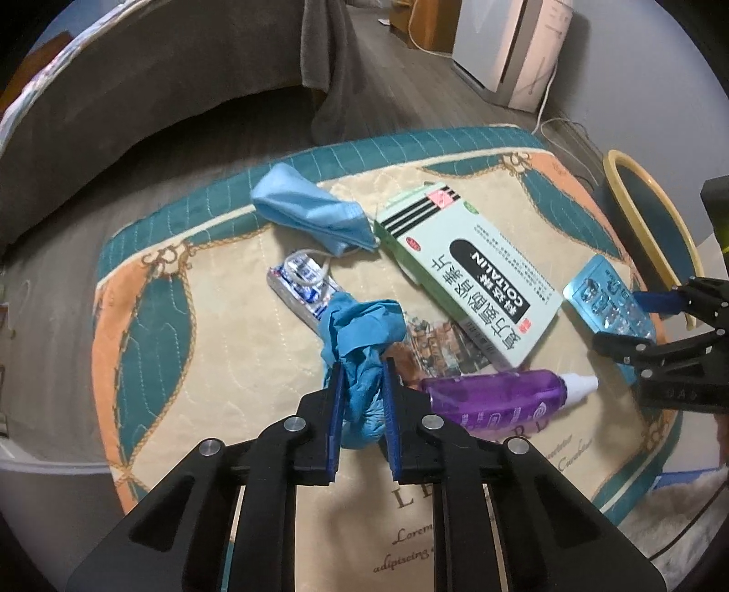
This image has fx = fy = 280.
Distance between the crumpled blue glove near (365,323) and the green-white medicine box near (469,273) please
The direct distance between the crumpled blue glove near (365,323) and the green-white medicine box near (469,273) works out to 0.078 metres.
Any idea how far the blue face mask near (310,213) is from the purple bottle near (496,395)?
A string stretched from the blue face mask near (310,213) to the purple bottle near (496,395) would measure 0.145 metres.
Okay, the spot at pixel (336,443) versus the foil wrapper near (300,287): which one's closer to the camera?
When the spot at pixel (336,443) and the foil wrapper near (300,287) are compared by distance to the camera, the closer is the spot at pixel (336,443).
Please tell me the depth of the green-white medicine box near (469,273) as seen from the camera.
The range from the camera to the green-white medicine box near (469,273) is 0.158 metres.
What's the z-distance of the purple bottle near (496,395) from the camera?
The camera sees the purple bottle near (496,395) at a depth of 0.126 metres.
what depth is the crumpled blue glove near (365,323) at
From the viewpoint of this photo, the crumpled blue glove near (365,323) is 0.118 metres away.
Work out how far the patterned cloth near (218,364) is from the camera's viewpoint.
The distance from the camera to the patterned cloth near (218,364) is 0.153 metres.
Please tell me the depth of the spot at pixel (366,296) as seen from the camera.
In camera coordinates, the spot at pixel (366,296) has a depth of 0.174 metres.
